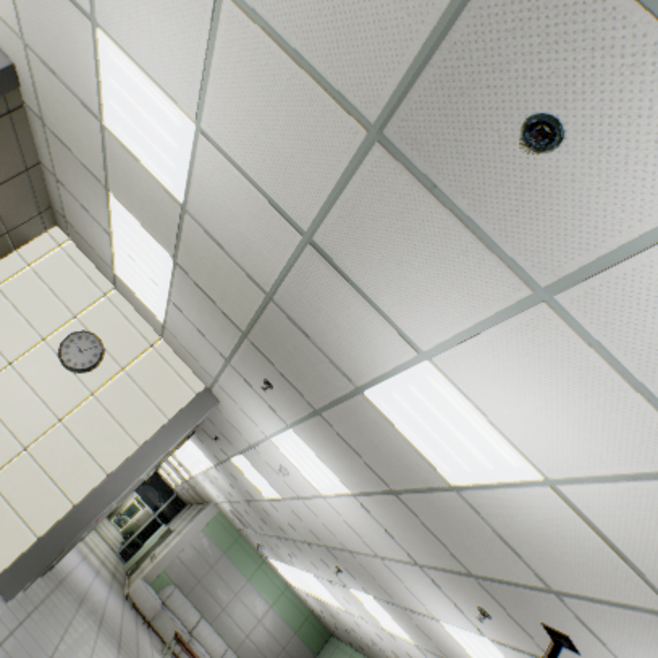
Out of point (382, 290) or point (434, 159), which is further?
point (382, 290)

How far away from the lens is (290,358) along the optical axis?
4.55 m

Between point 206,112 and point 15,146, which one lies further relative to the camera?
point 15,146

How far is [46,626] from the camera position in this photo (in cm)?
633

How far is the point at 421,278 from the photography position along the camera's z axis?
272 centimetres

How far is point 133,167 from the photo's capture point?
4145mm

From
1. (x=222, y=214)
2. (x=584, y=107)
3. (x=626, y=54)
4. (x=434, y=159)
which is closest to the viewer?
(x=626, y=54)

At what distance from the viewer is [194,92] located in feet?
9.56

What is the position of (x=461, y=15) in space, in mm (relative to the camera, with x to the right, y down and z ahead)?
(435, -1048, 1698)

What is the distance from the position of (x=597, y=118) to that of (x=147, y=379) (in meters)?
6.43

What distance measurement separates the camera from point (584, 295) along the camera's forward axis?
2.15 m

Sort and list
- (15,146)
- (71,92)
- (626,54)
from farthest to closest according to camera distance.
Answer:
(15,146)
(71,92)
(626,54)

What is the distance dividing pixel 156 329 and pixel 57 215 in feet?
6.90

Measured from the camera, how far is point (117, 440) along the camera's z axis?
663cm

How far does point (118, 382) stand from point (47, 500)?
1627 mm

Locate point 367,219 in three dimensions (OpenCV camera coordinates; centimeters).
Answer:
(19, -58, 267)

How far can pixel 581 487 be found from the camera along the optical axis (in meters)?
3.02

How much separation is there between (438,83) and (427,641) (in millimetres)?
8030

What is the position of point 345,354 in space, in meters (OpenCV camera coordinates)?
(0.10, 0.17, 3.83)

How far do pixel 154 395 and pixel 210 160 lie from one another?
177 inches

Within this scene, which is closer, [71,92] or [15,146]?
[71,92]

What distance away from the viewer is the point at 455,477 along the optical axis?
155 inches

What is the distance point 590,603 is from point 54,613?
264 inches
